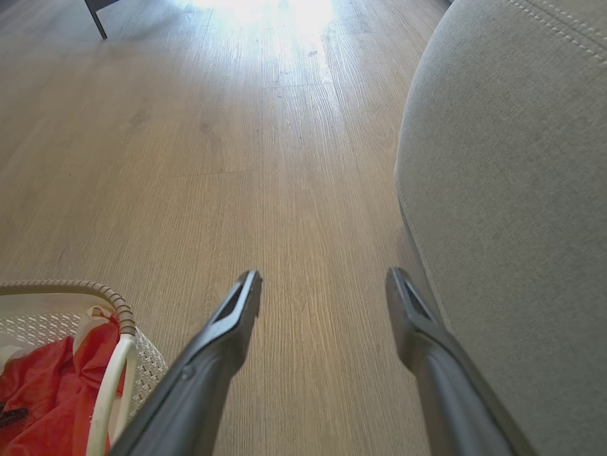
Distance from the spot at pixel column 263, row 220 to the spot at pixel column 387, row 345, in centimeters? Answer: 26.6
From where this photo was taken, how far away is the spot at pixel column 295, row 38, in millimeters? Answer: 938
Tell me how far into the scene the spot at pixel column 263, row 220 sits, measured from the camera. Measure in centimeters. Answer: 51.5
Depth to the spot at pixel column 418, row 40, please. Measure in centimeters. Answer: 86.6
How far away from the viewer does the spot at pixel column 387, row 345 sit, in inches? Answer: 14.8
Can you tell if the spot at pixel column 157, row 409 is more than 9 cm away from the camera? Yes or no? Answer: no
